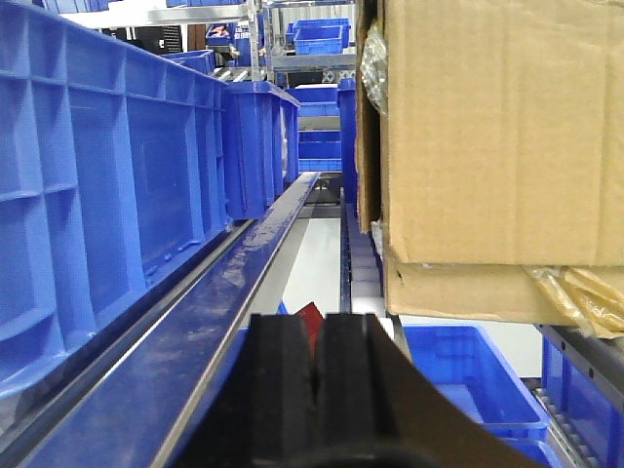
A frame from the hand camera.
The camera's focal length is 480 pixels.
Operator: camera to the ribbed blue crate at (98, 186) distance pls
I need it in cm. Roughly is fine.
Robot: 28
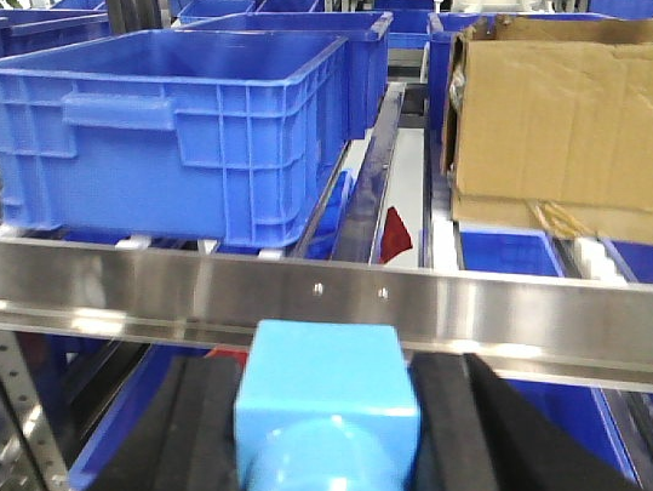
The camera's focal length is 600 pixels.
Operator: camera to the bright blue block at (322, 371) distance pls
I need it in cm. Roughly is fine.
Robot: 10
